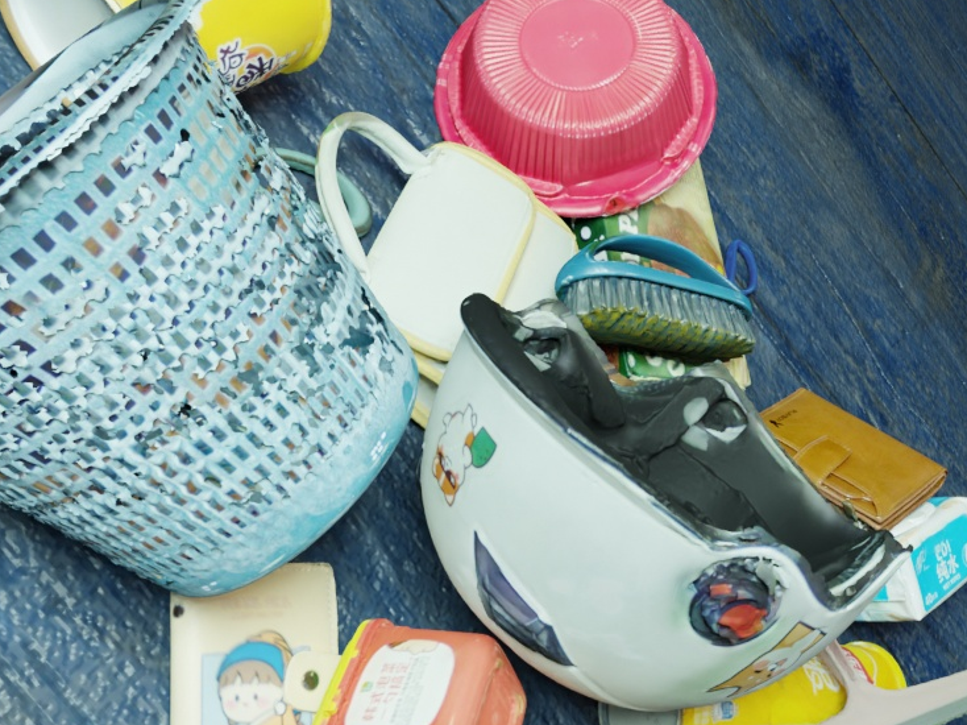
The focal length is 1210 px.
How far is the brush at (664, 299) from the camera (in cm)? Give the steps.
Edge pixels: (555, 282), (753, 327)
Physical span across the line of sight ≈ 12.6 cm
Span in pixels = √((753 - 555)² + (327 - 282)²) = 203 px
Distance = focal length × physical span / span in pixels = 1210 × 12.6 / 203 = 75.1 cm
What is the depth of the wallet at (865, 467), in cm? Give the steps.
Edge pixels: (762, 411), (921, 504)
Physical span across the line of sight ≈ 13.4 cm
Span in pixels = √((921 - 762)² + (504 - 411)²) = 184 px
Distance = focal length × physical span / span in pixels = 1210 × 13.4 / 184 = 88.1 cm
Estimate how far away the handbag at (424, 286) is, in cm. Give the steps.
Edge pixels: (338, 116), (530, 306)
Physical span across the line of sight ≈ 15.9 cm
Span in pixels = √((530 - 338)² + (306 - 116)²) = 270 px
Distance = focal length × physical span / span in pixels = 1210 × 15.9 / 270 = 71.3 cm
